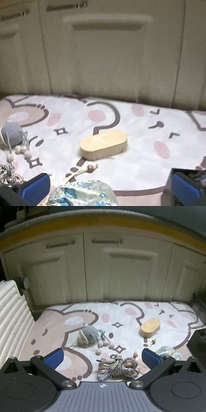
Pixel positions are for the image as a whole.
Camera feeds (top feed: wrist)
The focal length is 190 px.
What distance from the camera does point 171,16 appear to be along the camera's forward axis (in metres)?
0.355

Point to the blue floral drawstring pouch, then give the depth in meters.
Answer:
(84, 201), 0.220 meters

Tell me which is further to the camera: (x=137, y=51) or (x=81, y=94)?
(x=81, y=94)

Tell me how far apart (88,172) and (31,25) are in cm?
39.5

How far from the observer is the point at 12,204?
6.4cm

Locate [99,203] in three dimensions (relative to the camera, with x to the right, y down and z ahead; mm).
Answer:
(-6, 129, 218)

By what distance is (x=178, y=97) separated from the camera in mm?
449

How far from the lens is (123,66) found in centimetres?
45.1

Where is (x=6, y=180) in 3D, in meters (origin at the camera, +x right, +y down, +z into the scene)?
(-0.151, 0.113, 0.246)

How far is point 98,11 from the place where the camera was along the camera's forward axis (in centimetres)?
39.3

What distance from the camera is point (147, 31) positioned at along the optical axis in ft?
1.281

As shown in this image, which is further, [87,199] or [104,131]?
[104,131]

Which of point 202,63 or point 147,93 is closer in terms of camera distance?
point 202,63

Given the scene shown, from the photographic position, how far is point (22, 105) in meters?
0.509

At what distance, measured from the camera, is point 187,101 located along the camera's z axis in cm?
44.6

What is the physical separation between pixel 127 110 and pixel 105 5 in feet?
0.833

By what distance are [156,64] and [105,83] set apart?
0.141 m

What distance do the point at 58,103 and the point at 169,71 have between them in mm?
294
